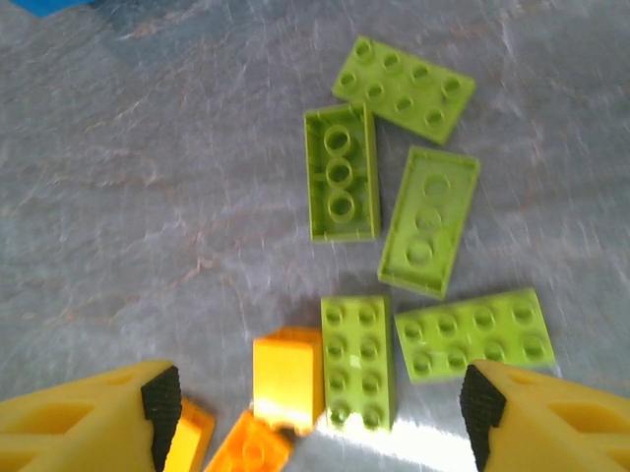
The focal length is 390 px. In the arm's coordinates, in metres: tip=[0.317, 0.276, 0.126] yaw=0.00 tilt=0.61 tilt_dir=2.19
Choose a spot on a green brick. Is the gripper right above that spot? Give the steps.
Green brick: at (357, 361)
Spot straight below the gripper: (398, 311)
Error right in the picture: about -0.017 m
Error up in the picture: about -0.023 m
Picture right, in the arm's axes = (cos(yaw), sin(yaw)) = (cos(0.00), sin(0.00)) = (1.000, 0.000)
Picture up, in the arm's axes = (-sin(yaw), cos(yaw)) = (0.000, 1.000)
Move = error right * picture right + error up * picture up = -0.017 * (1.000, 0.000) + (-0.023) * (0.000, 1.000) = (-0.017, -0.023) m
New position = tip + move = (0.317, 0.276) + (-0.017, -0.023) = (0.300, 0.253) m
Distance to move = sqrt((-0.017)^2 + (-0.023)^2) = 0.029 m
Lined up (within 0.02 m)? 0.029 >= 0.02, so no
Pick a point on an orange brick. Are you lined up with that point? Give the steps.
Orange brick: at (287, 379)
Spot straight below the gripper: (398, 311)
Error right in the picture: about -0.048 m
Error up in the picture: about -0.031 m
Picture right, in the arm's axes = (cos(yaw), sin(yaw)) = (cos(0.00), sin(0.00)) = (1.000, 0.000)
Picture up, in the arm's axes = (-sin(yaw), cos(yaw)) = (0.000, 1.000)
Move = error right * picture right + error up * picture up = -0.048 * (1.000, 0.000) + (-0.031) * (0.000, 1.000) = (-0.048, -0.031) m
New position = tip + move = (0.317, 0.276) + (-0.048, -0.031) = (0.269, 0.245) m
Distance to move = sqrt((-0.048)^2 + (-0.031)^2) = 0.057 m
Lined up (within 0.02 m)? 0.057 >= 0.02, so no
